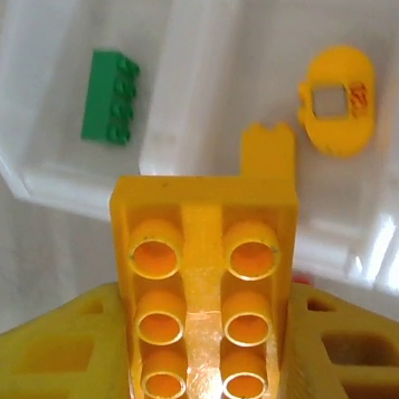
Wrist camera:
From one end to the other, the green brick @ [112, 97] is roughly 2.5 inches.
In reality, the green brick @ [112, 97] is 1.3 inches wide.
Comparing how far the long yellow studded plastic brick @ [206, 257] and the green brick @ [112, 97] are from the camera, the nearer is the long yellow studded plastic brick.
